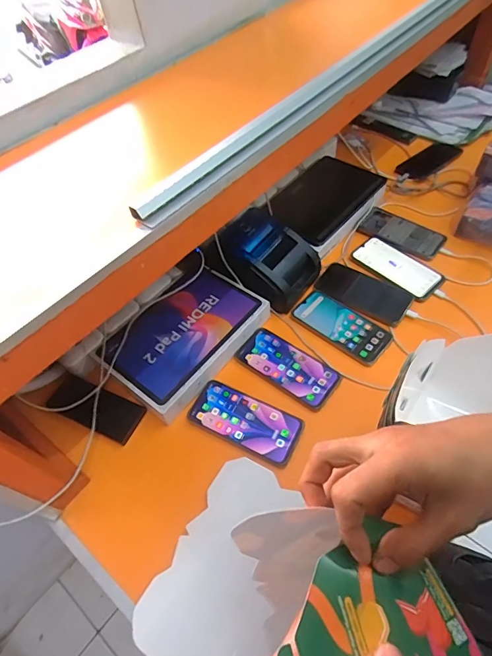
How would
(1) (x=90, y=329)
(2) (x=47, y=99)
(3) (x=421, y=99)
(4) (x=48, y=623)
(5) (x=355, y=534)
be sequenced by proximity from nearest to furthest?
(5) (x=355, y=534)
(1) (x=90, y=329)
(2) (x=47, y=99)
(3) (x=421, y=99)
(4) (x=48, y=623)

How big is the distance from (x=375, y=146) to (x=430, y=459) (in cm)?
101.8

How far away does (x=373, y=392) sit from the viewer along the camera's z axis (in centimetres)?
64.9

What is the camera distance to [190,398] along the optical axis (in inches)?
25.29

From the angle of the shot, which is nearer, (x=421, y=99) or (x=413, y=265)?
(x=413, y=265)

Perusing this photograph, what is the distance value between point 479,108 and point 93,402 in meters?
1.205

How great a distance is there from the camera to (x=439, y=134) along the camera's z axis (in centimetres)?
106.1

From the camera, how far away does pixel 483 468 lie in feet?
0.738

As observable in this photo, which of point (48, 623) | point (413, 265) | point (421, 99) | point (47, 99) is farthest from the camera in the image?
point (48, 623)

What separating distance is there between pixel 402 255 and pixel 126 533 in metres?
0.685

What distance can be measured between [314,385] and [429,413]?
216mm

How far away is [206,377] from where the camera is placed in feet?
2.176

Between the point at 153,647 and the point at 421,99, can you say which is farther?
the point at 421,99

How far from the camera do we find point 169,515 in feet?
1.839

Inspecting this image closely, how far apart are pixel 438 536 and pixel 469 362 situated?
23.6 centimetres

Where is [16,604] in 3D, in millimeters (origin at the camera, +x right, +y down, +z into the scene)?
(-677, 816, 1193)

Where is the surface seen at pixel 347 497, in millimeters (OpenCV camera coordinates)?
(59, 99, 235)

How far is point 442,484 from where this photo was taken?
226mm

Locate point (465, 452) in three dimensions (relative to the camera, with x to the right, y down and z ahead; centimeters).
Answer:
(12.5, 7.1, 22.9)

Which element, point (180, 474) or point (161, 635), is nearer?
point (161, 635)

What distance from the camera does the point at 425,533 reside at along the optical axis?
230 mm

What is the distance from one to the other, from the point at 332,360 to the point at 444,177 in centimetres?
58.4

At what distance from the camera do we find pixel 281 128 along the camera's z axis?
505 millimetres
